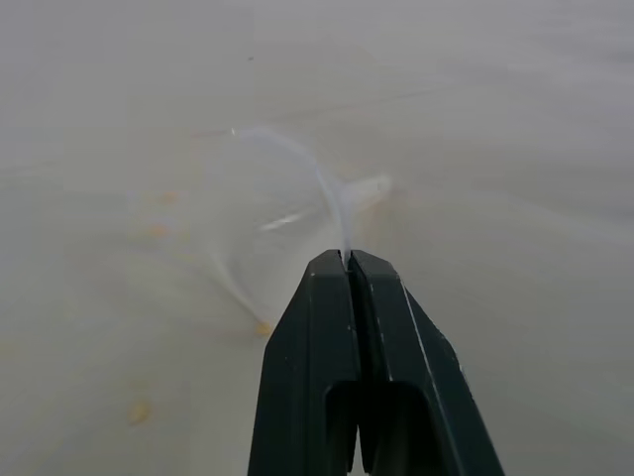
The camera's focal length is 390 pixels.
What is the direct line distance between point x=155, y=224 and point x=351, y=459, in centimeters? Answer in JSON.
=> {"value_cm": 14.1}
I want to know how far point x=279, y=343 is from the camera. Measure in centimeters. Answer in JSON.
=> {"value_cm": 6.4}
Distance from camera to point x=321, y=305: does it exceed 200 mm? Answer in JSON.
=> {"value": false}
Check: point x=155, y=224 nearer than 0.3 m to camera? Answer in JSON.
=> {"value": true}
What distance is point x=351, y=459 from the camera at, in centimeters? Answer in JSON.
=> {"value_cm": 6.6}
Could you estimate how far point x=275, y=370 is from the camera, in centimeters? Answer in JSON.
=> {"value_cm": 6.1}
